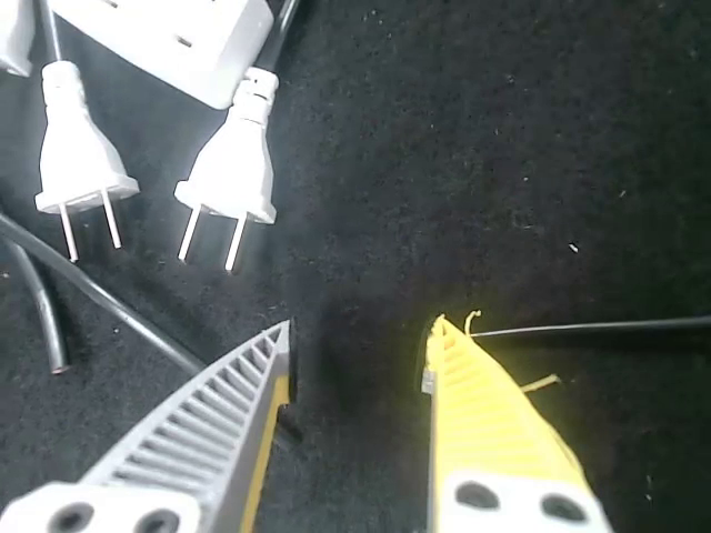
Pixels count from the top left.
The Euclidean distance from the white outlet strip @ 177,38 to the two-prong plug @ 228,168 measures 3.2 cm.
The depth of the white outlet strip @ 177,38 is 11.9 cm.
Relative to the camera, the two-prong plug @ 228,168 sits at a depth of 12.5 cm.
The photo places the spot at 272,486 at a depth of 13.4 cm.
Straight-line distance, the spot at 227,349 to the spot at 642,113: 11.9 cm.
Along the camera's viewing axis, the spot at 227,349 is 13.7 cm out.
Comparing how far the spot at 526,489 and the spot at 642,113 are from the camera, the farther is the spot at 642,113.
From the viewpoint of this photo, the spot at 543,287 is 12.3 cm away.
